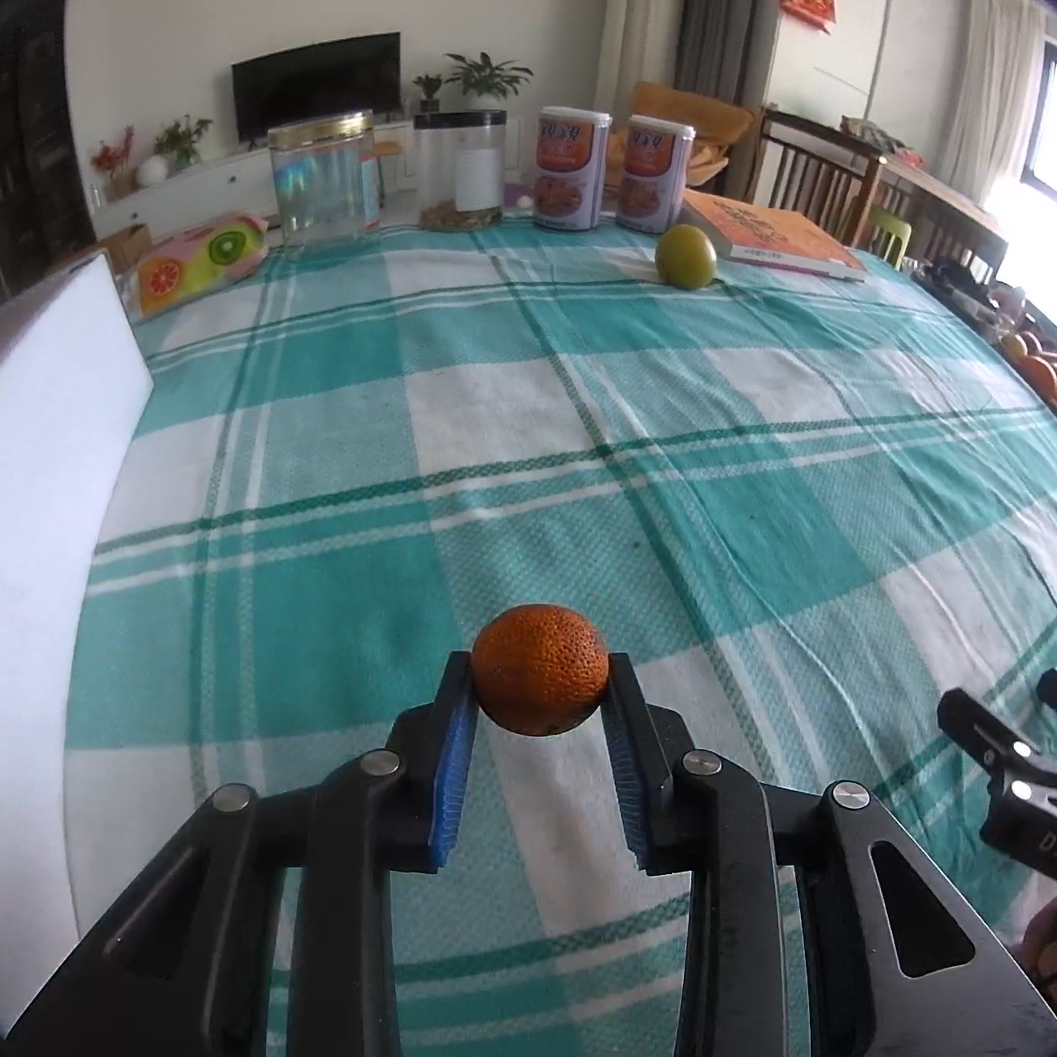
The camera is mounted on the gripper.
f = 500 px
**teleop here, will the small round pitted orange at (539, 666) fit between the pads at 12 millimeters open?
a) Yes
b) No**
b

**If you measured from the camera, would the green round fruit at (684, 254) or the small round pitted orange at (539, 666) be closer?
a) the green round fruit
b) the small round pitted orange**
b

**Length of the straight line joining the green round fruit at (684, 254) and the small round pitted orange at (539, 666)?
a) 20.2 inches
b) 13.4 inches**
b

